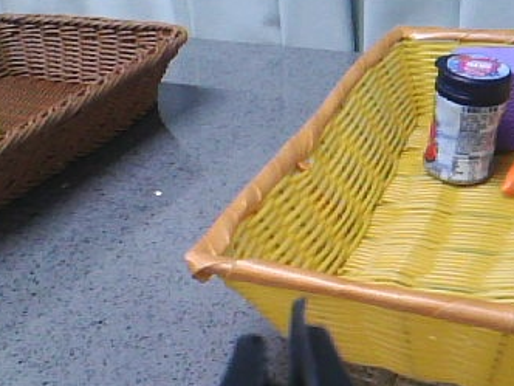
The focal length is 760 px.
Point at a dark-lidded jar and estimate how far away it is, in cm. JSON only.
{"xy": [472, 82], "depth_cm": 48.0}
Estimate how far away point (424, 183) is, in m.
0.524
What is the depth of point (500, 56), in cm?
56.2
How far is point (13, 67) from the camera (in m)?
0.766
